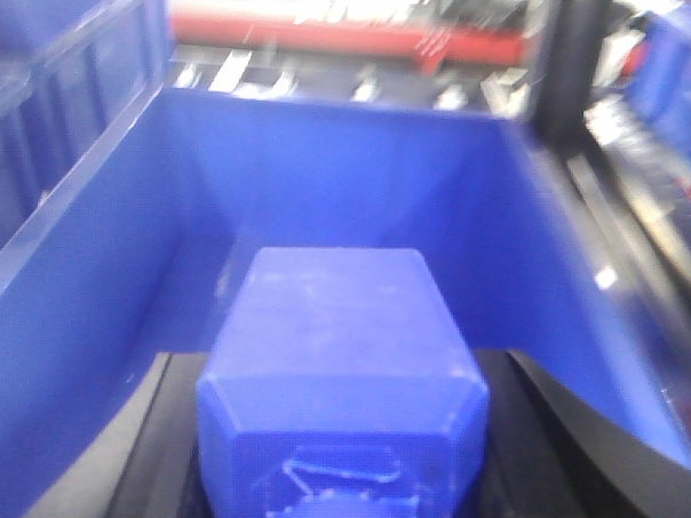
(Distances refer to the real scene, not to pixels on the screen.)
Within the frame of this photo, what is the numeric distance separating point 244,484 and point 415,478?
0.072 feet

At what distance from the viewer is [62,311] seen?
36.5 centimetres

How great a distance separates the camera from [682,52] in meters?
0.84

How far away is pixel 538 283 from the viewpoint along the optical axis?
0.41m

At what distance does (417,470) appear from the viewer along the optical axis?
7.5 cm

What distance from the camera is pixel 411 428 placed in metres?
0.07

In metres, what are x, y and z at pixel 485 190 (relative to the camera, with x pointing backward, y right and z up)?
(-0.558, 0.137, 0.067)

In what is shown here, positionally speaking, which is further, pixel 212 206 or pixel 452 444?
pixel 212 206

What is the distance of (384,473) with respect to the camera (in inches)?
2.93

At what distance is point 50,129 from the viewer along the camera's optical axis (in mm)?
580

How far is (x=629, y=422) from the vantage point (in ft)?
0.91

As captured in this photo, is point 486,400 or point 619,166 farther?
point 619,166

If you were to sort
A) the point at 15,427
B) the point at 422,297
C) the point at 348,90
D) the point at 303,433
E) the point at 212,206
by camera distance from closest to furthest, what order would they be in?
the point at 303,433
the point at 422,297
the point at 15,427
the point at 212,206
the point at 348,90

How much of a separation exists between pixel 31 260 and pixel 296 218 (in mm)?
299

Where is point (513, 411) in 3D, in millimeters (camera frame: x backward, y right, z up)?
(-90, 26, -24)

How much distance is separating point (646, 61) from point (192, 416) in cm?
104.4

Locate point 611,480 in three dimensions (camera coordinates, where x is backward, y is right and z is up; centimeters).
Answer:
(-7.2, 3.2, -2.7)

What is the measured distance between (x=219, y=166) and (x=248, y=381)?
1.671 ft

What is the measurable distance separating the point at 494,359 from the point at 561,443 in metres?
0.02

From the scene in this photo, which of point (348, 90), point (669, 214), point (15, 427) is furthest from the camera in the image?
point (348, 90)

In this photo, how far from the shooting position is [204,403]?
2.97 inches

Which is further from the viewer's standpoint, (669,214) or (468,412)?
(669,214)

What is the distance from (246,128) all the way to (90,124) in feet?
0.83
